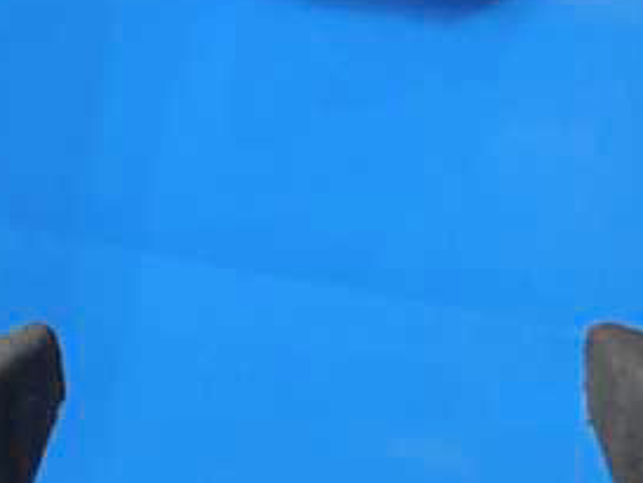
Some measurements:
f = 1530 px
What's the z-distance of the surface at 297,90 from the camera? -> 617 millimetres
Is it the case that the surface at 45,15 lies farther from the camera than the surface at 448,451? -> yes
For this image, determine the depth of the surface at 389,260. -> 566 millimetres
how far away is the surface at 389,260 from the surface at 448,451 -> 84 millimetres
